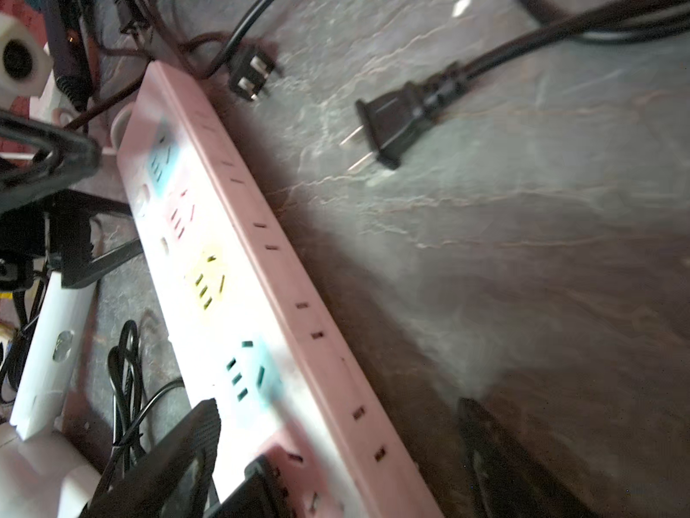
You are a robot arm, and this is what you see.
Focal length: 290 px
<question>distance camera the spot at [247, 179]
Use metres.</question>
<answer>0.152</answer>
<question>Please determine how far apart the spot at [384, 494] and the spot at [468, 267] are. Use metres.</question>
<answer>0.075</answer>
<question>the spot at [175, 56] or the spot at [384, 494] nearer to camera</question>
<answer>spot at [384, 494]</answer>
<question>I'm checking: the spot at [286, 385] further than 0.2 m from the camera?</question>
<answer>no</answer>
